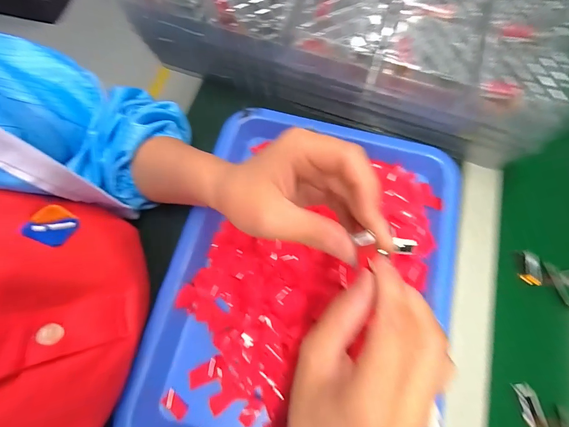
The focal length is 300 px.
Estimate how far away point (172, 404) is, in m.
0.260
